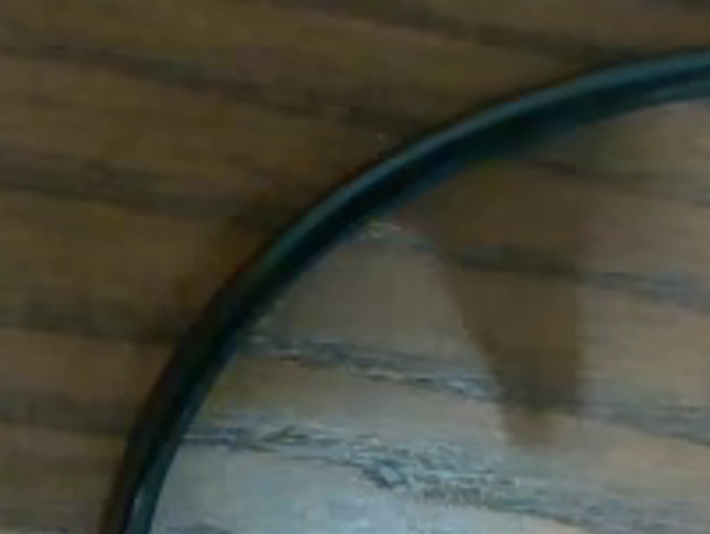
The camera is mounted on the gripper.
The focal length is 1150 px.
Any idea how far the point at (100, 111) is from the point at (538, 411)? (in inches) Round it.
2
camera to the point at (538, 411) distance pls
(in inches) Round it.
4
How far back from the lens is the point at (266, 355)? (in inches) Round it.
4
Range to the point at (12, 489)? (in inches) Round it.
4
